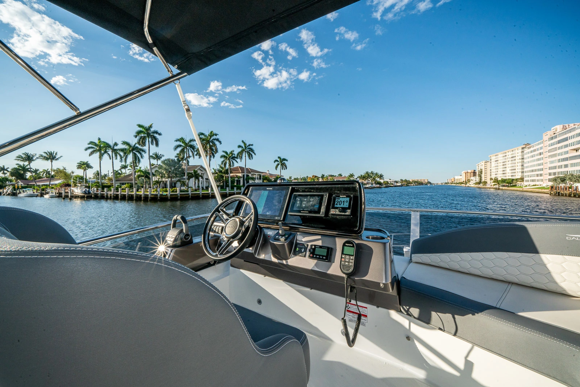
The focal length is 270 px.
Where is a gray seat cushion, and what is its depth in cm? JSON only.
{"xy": [272, 332], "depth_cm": 88.9}
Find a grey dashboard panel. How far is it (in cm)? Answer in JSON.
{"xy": [330, 272], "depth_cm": 116.7}
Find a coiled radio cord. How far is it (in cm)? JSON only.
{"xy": [344, 317], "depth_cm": 118.2}
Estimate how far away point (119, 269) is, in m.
0.471
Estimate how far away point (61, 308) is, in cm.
43.5
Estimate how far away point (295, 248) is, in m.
1.278
